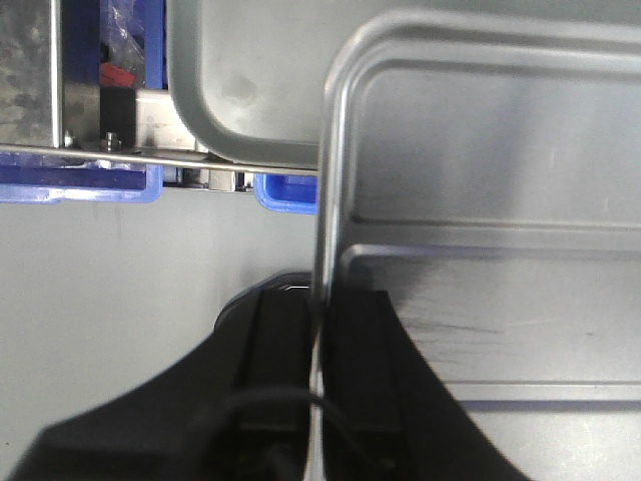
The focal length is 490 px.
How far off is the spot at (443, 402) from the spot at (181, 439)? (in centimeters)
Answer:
3.9
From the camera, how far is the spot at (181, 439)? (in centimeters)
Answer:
6.1
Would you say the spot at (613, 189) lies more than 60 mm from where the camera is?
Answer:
yes
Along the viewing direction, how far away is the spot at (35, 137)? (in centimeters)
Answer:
20.9
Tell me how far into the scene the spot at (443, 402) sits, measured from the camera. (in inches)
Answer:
3.0
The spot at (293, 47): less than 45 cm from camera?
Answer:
yes
